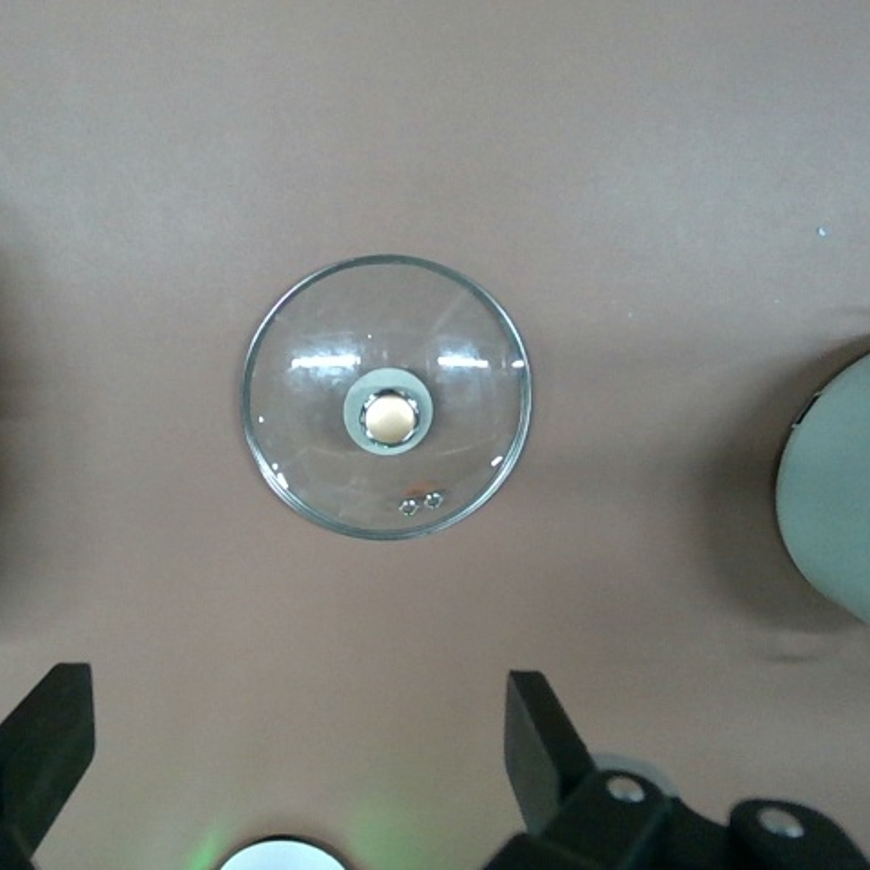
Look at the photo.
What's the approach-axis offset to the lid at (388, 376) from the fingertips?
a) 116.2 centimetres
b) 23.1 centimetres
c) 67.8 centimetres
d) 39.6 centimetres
d
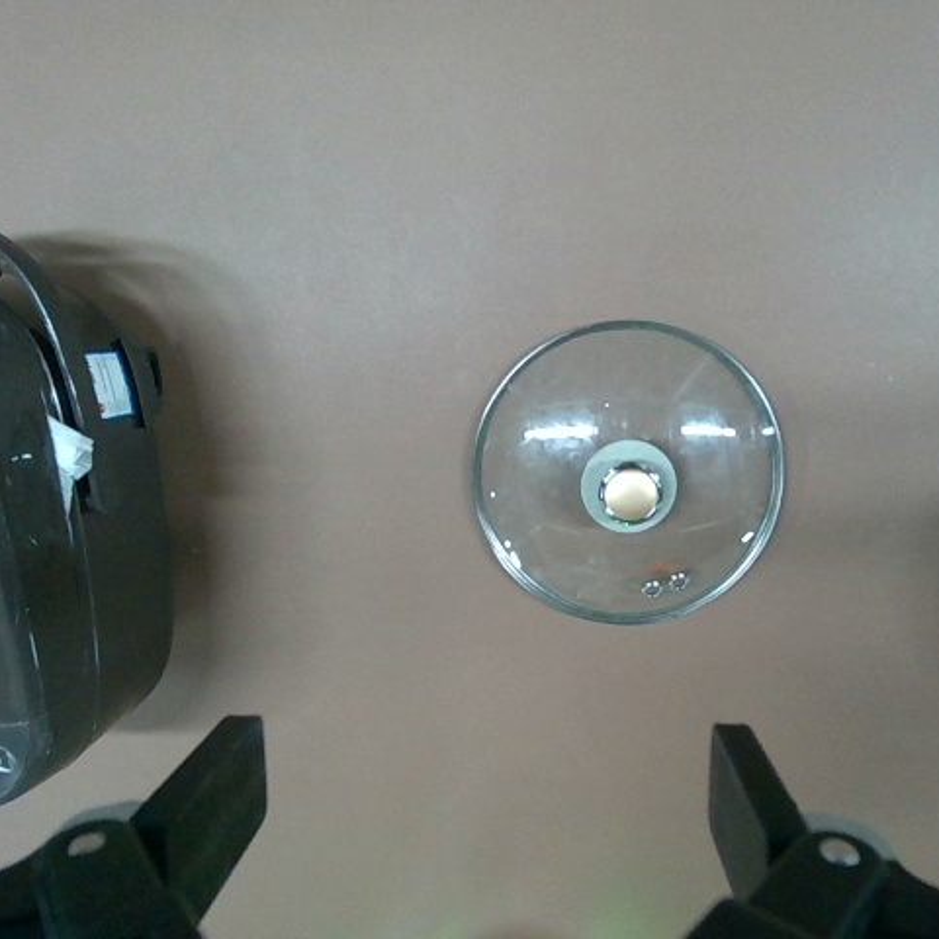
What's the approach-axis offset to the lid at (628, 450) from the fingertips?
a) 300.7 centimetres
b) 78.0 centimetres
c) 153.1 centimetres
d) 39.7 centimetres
d
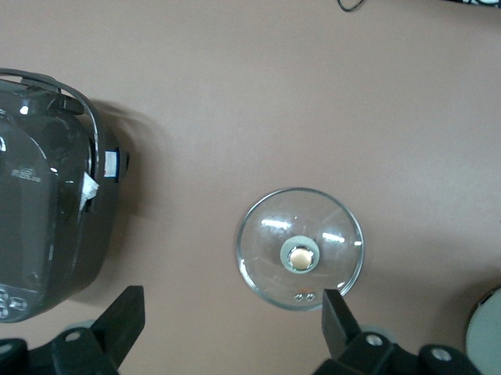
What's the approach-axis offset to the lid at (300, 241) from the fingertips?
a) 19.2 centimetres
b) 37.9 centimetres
b
